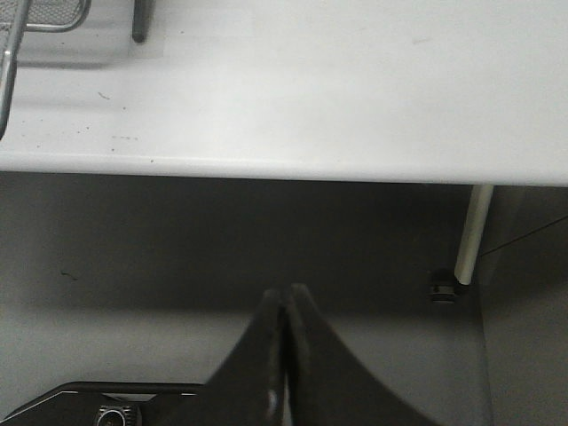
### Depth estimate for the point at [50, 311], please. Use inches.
43.3

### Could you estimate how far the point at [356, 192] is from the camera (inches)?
43.3

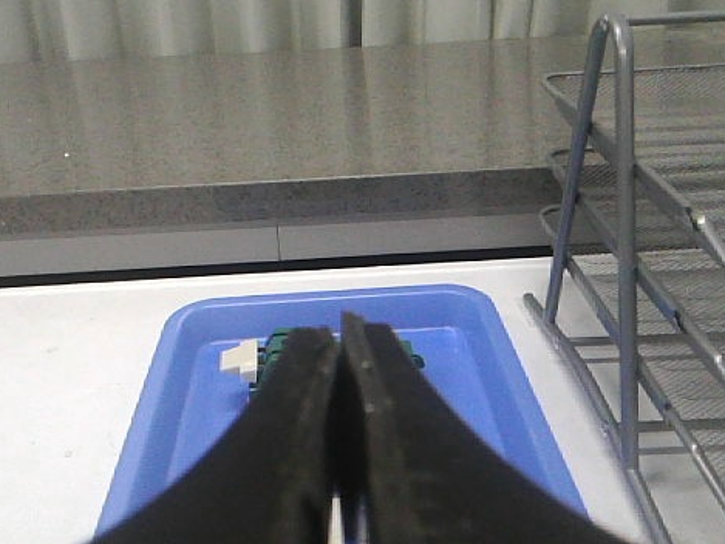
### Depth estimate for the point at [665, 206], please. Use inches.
15.7

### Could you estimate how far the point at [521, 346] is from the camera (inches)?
24.3

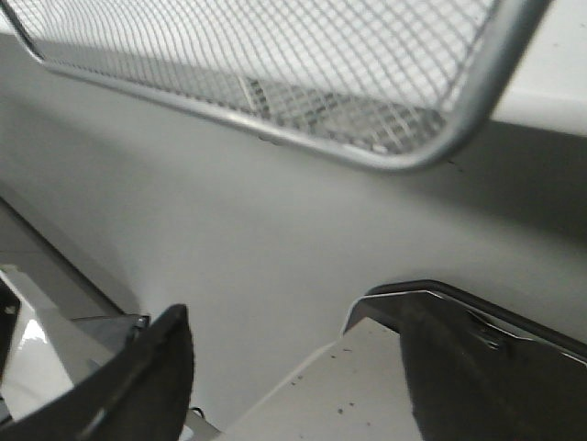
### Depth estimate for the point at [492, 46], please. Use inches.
4.6

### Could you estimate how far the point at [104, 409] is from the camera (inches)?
2.7

